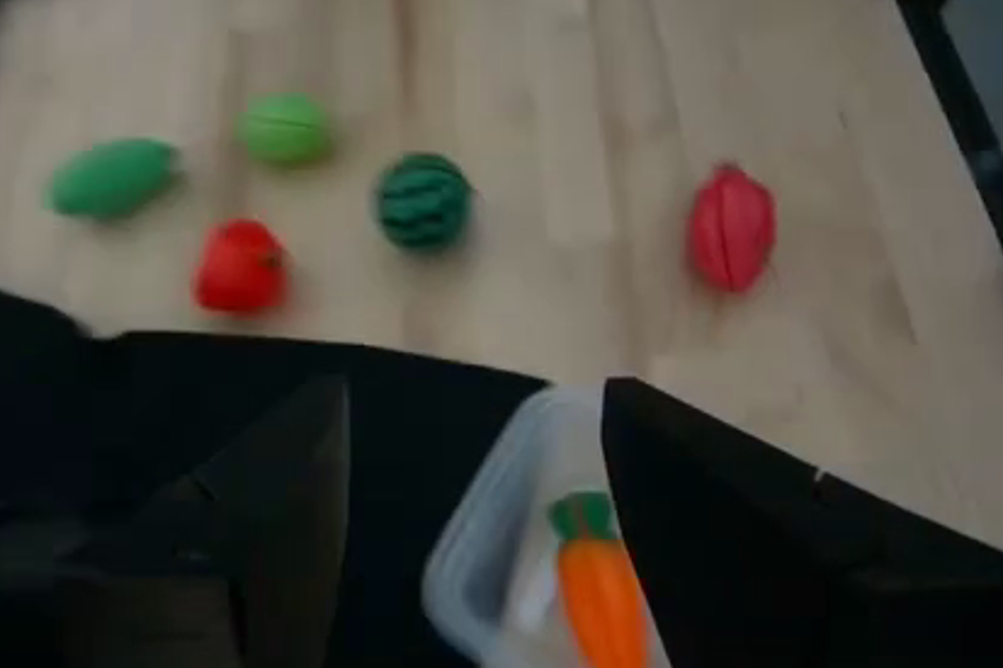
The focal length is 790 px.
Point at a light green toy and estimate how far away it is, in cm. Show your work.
Pixel: (282, 129)
Edge pixels: (239, 128), (329, 128)
Size in pixels = 329 - 239 = 90 px
Physical size ~ 6.4 cm
Depth = focal length * physical size / size in pixels = 790 * 6.4 / 90 = 56.2 cm
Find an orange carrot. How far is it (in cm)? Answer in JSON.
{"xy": [601, 589], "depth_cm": 36.3}
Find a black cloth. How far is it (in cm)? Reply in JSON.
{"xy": [44, 419], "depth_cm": 49.9}
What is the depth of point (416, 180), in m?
0.472
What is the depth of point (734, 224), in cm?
43.6
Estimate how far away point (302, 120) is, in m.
0.542
